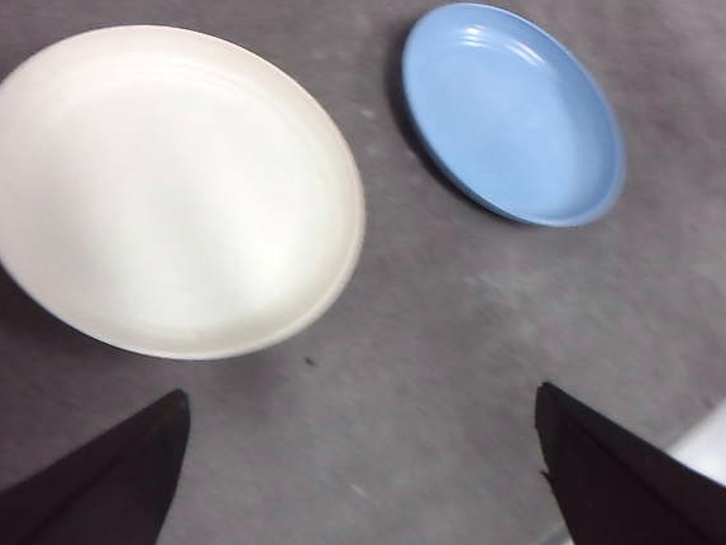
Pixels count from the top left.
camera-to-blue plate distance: 18.8 inches
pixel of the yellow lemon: no yellow lemon in view
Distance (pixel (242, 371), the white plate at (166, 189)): 4.5 inches
